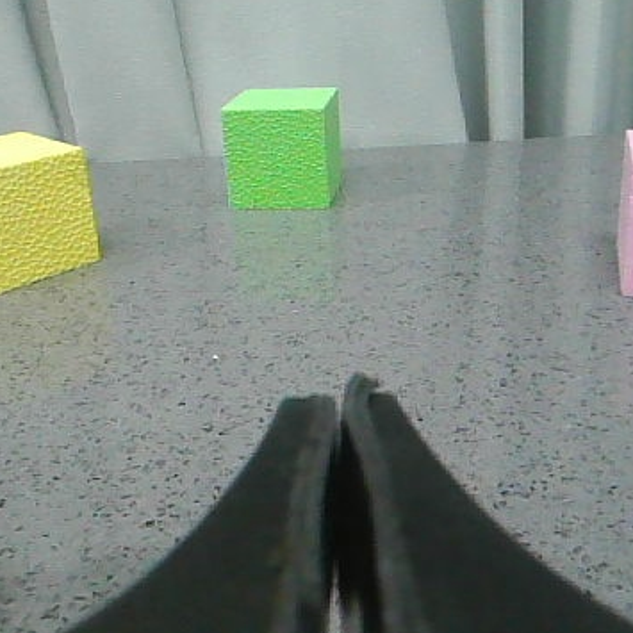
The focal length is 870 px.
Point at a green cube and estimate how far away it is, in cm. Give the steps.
Location: (282, 132)
Opposite edges: (280, 90), (284, 208)
Apparent size = sqrt((284 - 280)**2 + (208 - 90)**2) = 118 px
Real size ~ 7.2 cm
Distance = focal length * real size / apparent size = 870 * 7.2 / 118 = 53.1 cm
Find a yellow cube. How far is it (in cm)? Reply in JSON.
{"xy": [8, 200], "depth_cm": 40.9}
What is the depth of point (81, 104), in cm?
62.3
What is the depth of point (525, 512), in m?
0.248
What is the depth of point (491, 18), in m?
0.619
